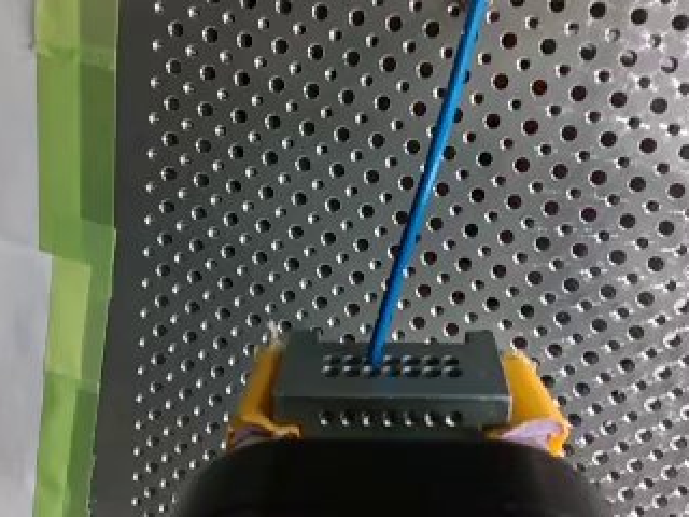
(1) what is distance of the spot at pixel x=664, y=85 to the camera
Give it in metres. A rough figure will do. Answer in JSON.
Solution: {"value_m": 0.32}
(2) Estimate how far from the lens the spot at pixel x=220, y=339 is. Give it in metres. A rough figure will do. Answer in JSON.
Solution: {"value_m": 0.42}
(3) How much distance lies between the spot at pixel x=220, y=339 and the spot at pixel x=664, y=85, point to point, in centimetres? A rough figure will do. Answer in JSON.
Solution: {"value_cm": 29}
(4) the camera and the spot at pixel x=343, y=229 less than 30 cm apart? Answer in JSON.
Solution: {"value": false}
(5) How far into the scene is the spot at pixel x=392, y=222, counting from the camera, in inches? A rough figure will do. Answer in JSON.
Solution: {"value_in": 14}
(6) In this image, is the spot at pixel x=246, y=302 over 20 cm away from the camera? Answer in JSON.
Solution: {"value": true}
